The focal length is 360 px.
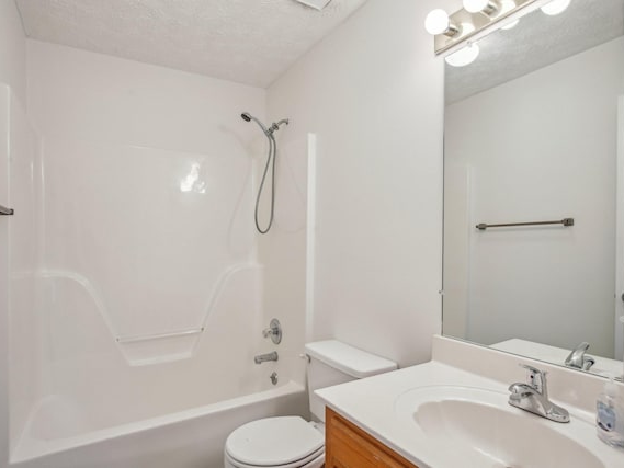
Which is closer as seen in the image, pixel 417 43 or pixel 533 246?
pixel 533 246

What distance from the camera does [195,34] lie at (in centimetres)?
202

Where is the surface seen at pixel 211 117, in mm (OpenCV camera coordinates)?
(-734, -843, 2601)

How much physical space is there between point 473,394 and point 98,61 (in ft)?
8.72

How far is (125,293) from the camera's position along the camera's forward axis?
229cm

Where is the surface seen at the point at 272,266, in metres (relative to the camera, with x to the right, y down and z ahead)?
(-0.28, 0.23, 2.56)

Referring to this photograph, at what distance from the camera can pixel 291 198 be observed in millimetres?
2312

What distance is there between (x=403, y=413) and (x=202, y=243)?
76.1 inches

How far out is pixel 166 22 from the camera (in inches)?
75.0

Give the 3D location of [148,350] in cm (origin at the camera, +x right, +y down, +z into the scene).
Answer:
(-107, 76, 233)

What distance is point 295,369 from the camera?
2.18 metres

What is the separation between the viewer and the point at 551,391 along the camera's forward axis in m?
1.04

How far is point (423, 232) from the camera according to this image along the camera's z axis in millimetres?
1449

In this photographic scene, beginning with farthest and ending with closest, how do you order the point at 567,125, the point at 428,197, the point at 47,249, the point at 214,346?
the point at 214,346 > the point at 47,249 > the point at 428,197 > the point at 567,125

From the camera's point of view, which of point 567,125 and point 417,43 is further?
point 417,43

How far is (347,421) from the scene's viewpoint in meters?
1.01

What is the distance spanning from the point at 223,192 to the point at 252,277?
2.20 ft

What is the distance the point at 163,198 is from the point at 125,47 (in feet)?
3.08

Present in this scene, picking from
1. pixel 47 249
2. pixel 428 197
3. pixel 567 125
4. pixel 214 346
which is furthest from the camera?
pixel 214 346

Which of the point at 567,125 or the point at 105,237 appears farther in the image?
the point at 105,237

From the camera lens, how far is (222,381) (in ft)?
8.15

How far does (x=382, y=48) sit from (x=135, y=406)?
2.42m

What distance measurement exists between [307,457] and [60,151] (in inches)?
84.5
